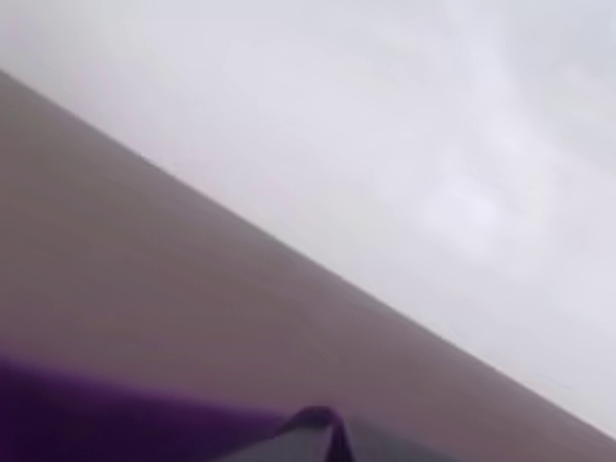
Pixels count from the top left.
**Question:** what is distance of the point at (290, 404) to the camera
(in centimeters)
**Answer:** 33.5 centimetres.

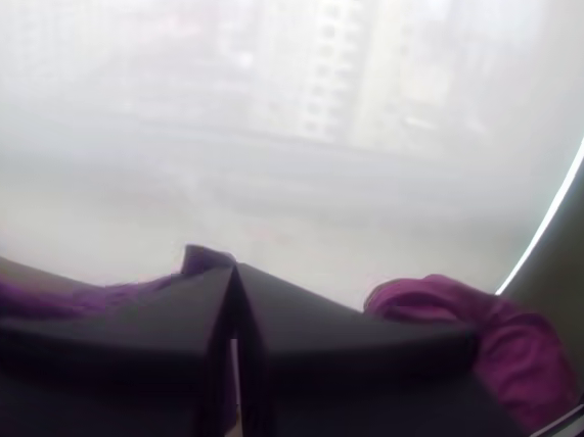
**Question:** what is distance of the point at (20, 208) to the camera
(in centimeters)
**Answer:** 64.0 centimetres.

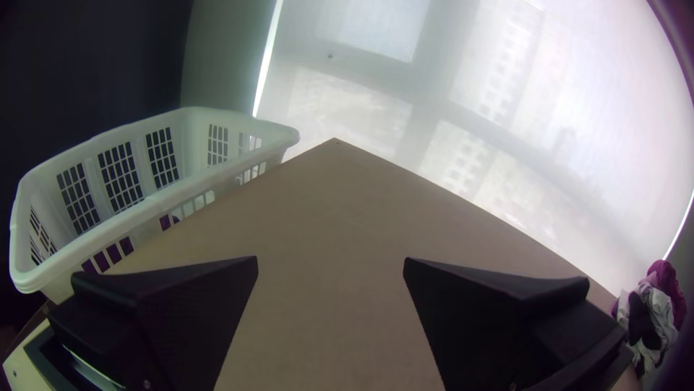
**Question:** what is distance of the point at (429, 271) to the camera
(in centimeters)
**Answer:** 8.6 centimetres.

